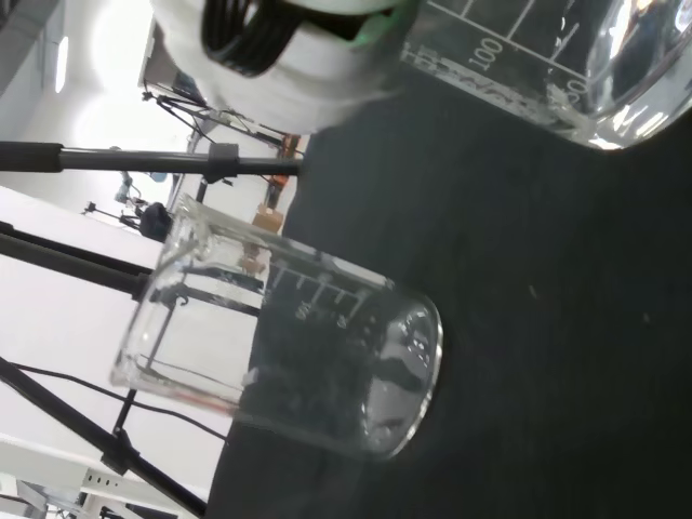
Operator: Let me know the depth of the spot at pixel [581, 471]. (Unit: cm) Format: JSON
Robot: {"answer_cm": 14}
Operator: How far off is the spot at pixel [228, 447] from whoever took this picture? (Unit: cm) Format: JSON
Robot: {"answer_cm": 49}
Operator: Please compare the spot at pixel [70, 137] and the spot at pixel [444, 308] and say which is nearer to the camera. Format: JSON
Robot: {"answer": "spot at pixel [444, 308]"}
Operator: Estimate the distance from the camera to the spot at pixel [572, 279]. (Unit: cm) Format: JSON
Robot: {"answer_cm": 17}
